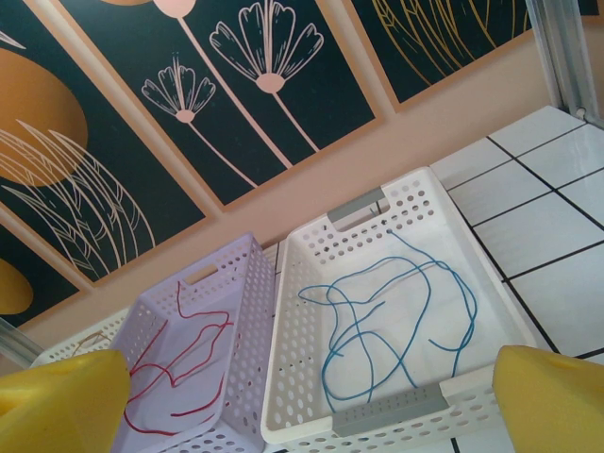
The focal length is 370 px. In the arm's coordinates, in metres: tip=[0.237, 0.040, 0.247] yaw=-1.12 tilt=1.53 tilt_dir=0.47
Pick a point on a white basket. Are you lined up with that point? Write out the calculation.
White basket: at (303, 320)
Where the gripper would land if it went straight down: below the image
Error right in the image ≈ -0.121 m
Error up in the image ≈ 0.265 m
Image right, in the arm's axes = (cos(yaw), sin(yaw)) = (cos(-1.12), sin(-1.12)) = (0.436, -0.900)
Image up, in the arm's axes = (-sin(yaw), cos(yaw)) = (0.900, 0.436)
Move = error right · image right + error up · image up = -0.121 · (0.436, -0.900) + 0.265 · (0.900, 0.436) = (0.186, 0.224) m
Target = tip + move = (0.237, 0.040) + (0.186, 0.224) = (0.423, 0.264) m
Length of the move = √(0.186² + 0.224²) = 0.291 m
Lined up (within 0.02 m)? 0.291 ≥ 0.02, so no
